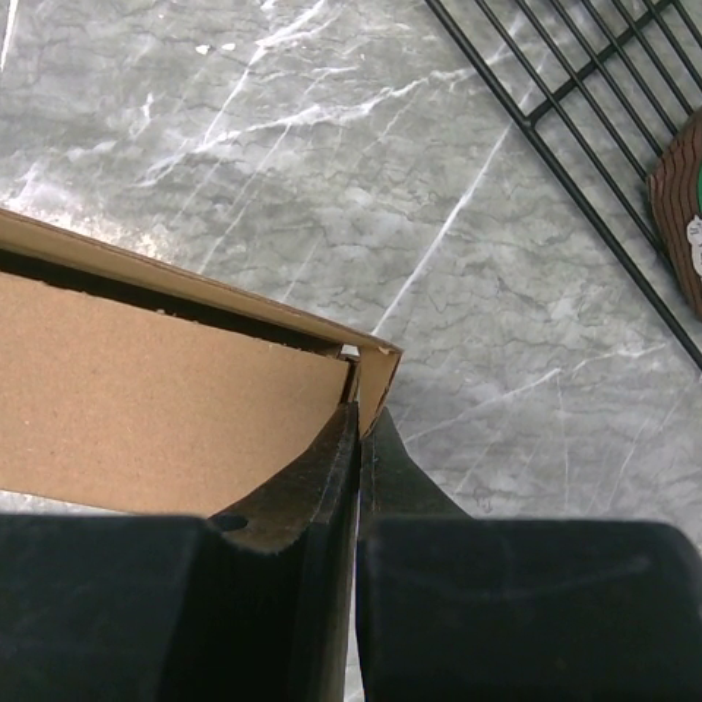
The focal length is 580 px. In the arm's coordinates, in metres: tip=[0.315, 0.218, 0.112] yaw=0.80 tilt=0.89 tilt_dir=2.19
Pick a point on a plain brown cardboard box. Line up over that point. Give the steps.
Plain brown cardboard box: pixel (73, 395)
Going straight down, the gripper lands at: (323, 388)
Error right in the picture ~ -0.070 m
Error up in the picture ~ 0.007 m
Picture right, in the arm's axes = (cos(yaw), sin(yaw)) = (cos(0.80), sin(0.80)) = (0.697, 0.717)
Picture up, in the arm's axes = (-sin(yaw), cos(yaw)) = (-0.717, 0.697)
Move = error right * picture right + error up * picture up = -0.070 * (0.697, 0.717) + 0.007 * (-0.717, 0.697) = (-0.054, -0.045) m
Goal = tip + move = (0.315, 0.218) + (-0.054, -0.045) = (0.261, 0.173) m
Distance to move = sqrt((-0.054)**2 + (-0.045)**2) = 0.070 m
Already lined up (within 0.02 m)? 0.070 >= 0.02, so no
